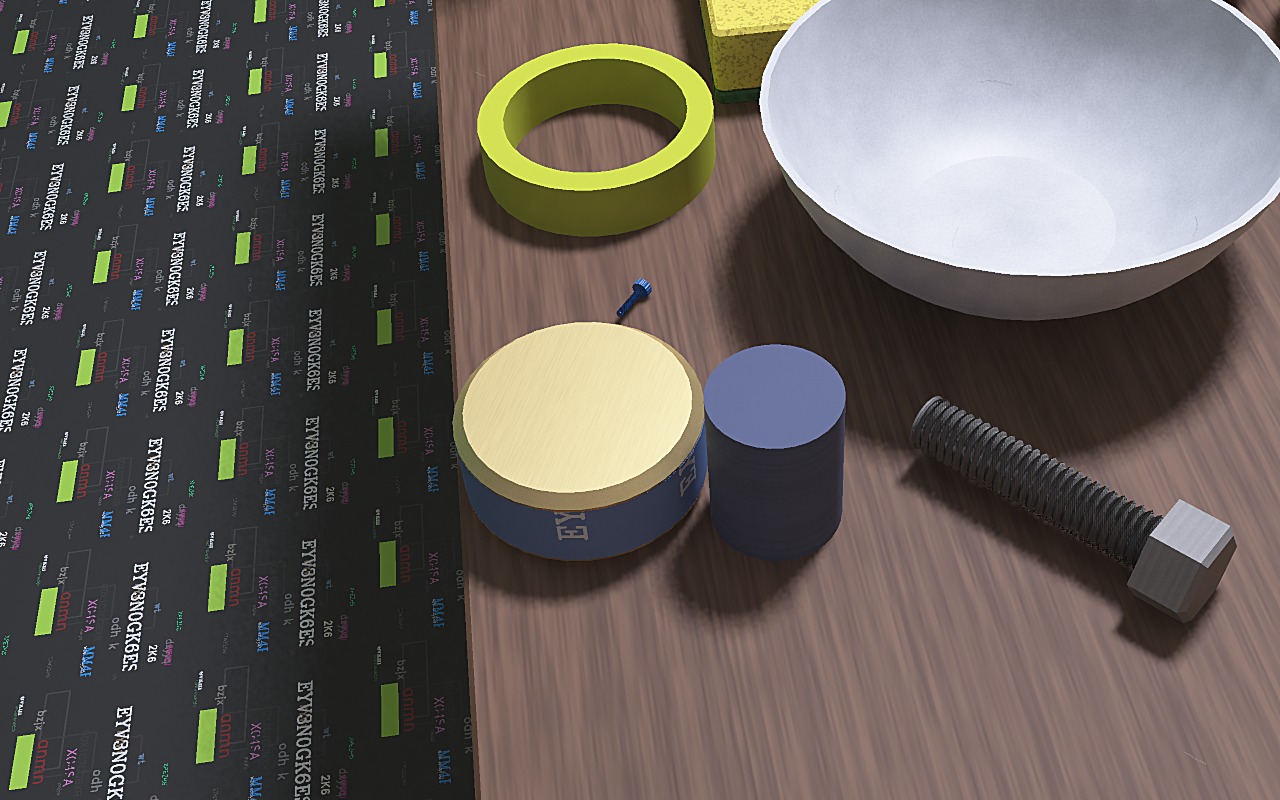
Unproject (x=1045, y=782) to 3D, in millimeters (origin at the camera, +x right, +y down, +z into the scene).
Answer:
(118, 112, 473)

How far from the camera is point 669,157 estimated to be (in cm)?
64.2

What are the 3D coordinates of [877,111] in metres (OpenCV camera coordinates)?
(0.096, -0.117, 0.655)

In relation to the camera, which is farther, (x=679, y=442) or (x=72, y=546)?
(x=72, y=546)

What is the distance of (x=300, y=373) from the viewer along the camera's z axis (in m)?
1.62

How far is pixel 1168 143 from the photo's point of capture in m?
0.63

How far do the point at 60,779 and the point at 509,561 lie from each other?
930 millimetres

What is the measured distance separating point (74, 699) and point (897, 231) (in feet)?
3.28

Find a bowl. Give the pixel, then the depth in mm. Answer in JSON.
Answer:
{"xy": [1027, 143], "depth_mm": 660}

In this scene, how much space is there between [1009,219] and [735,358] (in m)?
0.17

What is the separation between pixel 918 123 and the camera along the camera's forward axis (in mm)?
662

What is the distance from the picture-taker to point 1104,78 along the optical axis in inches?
25.68

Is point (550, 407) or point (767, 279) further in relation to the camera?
point (767, 279)

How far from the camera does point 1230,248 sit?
2.028ft

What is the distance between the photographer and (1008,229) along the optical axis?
628mm

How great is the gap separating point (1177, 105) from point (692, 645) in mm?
298

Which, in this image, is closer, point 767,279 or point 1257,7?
point 767,279

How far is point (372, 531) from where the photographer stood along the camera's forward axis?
1477 millimetres
